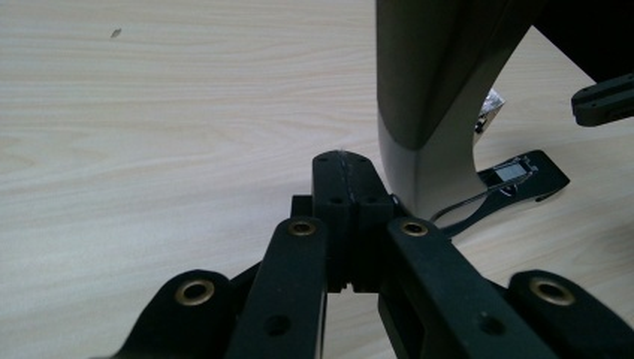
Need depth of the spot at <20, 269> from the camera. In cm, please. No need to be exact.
18 cm.
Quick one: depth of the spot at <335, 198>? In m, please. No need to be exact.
0.09 m.
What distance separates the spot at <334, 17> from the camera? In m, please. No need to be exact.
0.43 m.
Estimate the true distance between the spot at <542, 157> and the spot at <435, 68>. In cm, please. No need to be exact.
34 cm.
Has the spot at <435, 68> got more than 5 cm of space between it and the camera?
Yes.
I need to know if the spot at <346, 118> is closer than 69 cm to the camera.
Yes.
